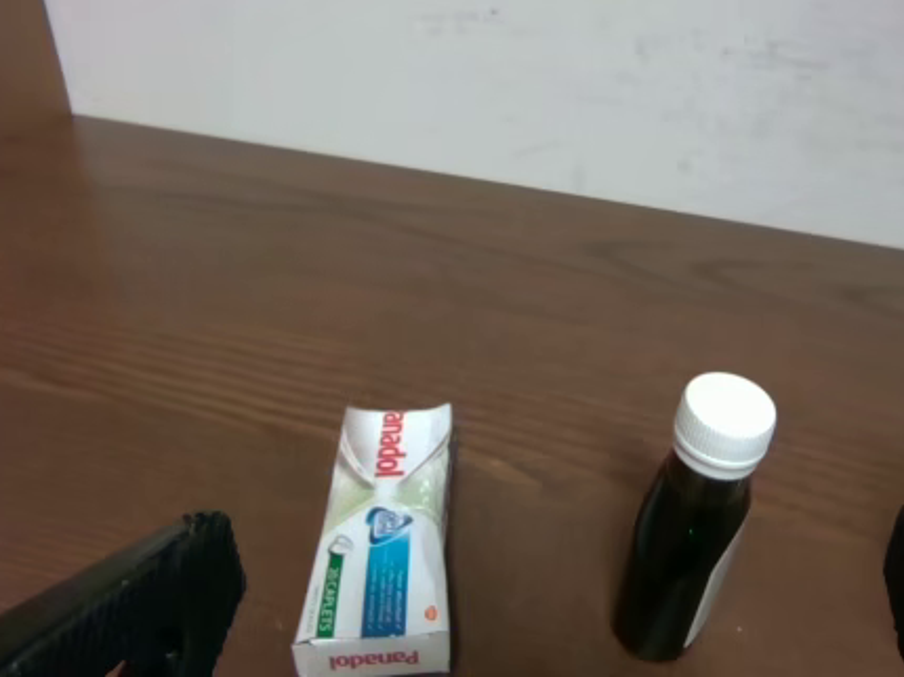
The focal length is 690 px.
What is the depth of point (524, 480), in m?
0.332
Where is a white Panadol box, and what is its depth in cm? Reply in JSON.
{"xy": [377, 604], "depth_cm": 23.2}
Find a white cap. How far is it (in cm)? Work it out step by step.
Position in the image: (726, 411)
Edge pixels: (707, 476), (740, 377)
Size in pixels = √((740 − 707)² + (476 − 377)²) = 104 px
True size ≈ 3.5 cm
Distance from the camera = focal length × true size ÷ size in pixels = 690 × 3.5 ÷ 104 = 23.2 cm
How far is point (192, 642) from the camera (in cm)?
8.4
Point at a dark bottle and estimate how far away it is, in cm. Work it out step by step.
Position in the image: (694, 509)
Edge pixels: (645, 500), (738, 535)
Size in pixels = √((738 − 645)² + (535 − 500)²) = 99 px
True size ≈ 3.2 cm
Distance from the camera = focal length × true size ÷ size in pixels = 690 × 3.2 ÷ 99 = 22.3 cm
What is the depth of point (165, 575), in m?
0.078
